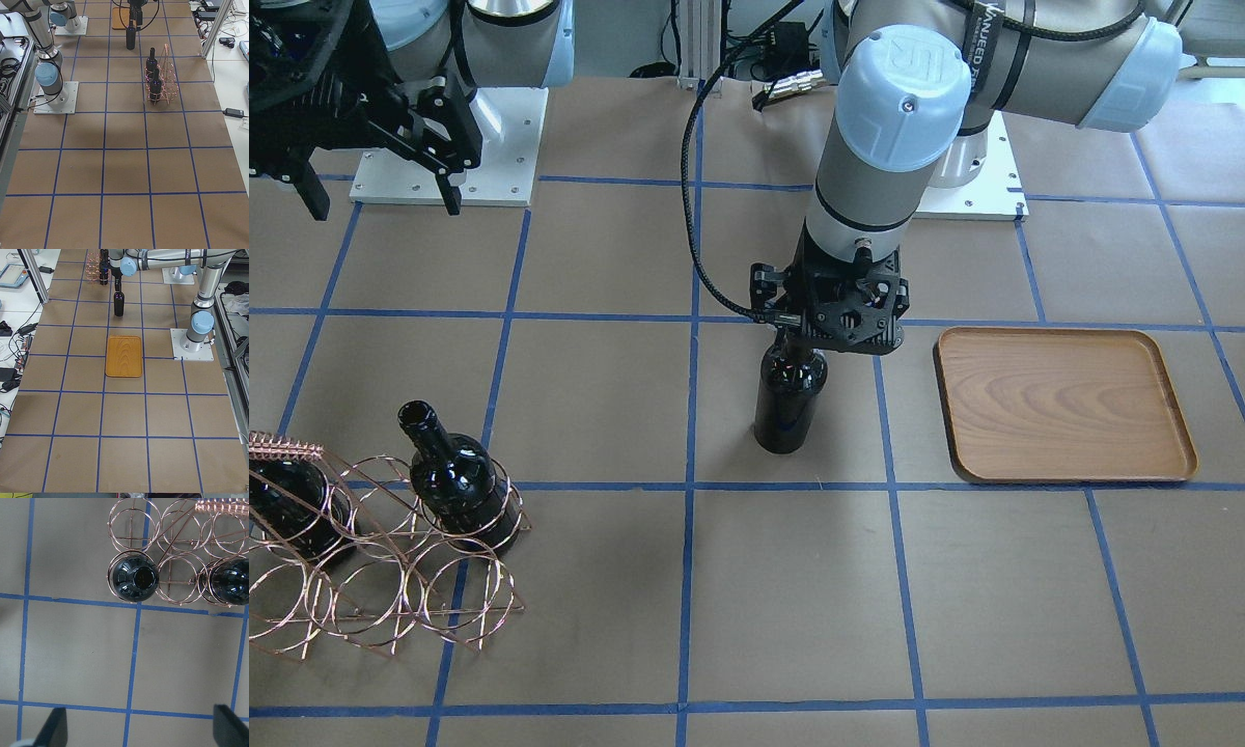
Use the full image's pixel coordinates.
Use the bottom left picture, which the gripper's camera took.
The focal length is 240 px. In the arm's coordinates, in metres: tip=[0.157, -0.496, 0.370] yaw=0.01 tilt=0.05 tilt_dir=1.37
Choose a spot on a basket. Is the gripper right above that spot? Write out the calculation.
Basket: pixel (182, 534)
Spot straight below the gripper: (124, 641)
Gap right in the image: about 0.125 m
Gap up in the image: about 0.228 m
Image right, in the arm's axes = (cos(yaw), sin(yaw)) = (cos(0.01), sin(0.01)) = (1.000, 0.010)
Image up, in the arm's axes = (-sin(yaw), cos(yaw)) = (-0.010, 1.000)
Move = gap right * image right + gap up * image up = 0.125 * (1.000, 0.010) + 0.228 * (-0.010, 1.000) = (0.123, 0.229) m
New position = tip + move = (0.157, -0.496) + (0.123, 0.229) = (0.280, -0.267) m
Length of the move = sqrt(0.123^2 + 0.229^2) = 0.260 m
Lined up (within 0.02 m)? 0.260 >= 0.02, so no
